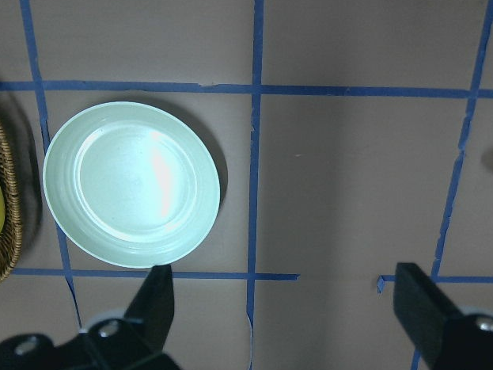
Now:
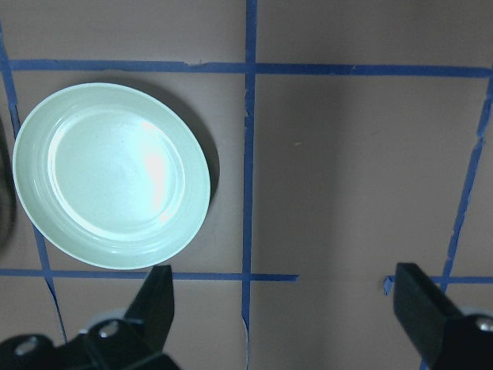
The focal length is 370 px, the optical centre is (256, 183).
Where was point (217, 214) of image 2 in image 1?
[225, 218]
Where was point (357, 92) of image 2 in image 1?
[351, 110]
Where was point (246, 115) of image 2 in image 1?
[252, 130]
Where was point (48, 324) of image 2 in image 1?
[67, 321]
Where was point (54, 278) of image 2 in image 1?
[74, 277]
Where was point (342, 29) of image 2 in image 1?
[337, 55]
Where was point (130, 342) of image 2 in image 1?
on the gripper
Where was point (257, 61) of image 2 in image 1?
[263, 83]
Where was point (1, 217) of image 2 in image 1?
[28, 221]
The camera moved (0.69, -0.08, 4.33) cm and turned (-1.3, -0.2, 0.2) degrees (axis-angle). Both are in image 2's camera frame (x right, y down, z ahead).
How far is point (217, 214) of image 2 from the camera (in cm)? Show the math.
Same point in image 1: (225, 218)
Lens distortion: small
With the camera's turn undone = (225, 218) rotated by (1.3, 0.2, -0.2) degrees = (226, 210)
Parallax in x = 226 - 217 = 9 px, too small to triangulate
Depth by eye ~ 40.9 cm
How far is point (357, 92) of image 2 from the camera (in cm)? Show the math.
Same point in image 1: (351, 110)
Lens distortion: small
With the camera's turn undone = (351, 110) rotated by (1.3, 0.2, -0.2) degrees = (353, 101)
Parallax in y = 101 - 92 = 9 px, too small to triangulate
Depth by eye ~ 36.2 cm
